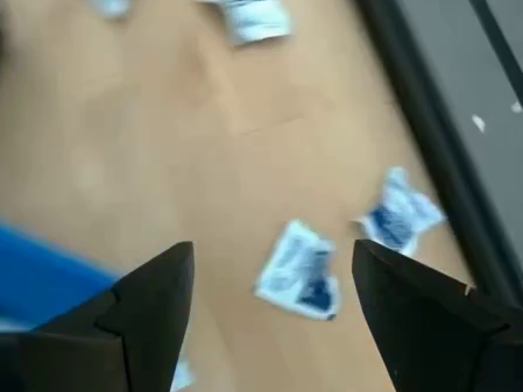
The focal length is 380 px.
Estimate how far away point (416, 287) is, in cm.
7.4
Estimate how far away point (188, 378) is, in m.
0.19
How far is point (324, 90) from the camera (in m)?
0.25
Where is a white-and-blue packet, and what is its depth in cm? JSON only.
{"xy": [298, 273], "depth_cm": 21.3}
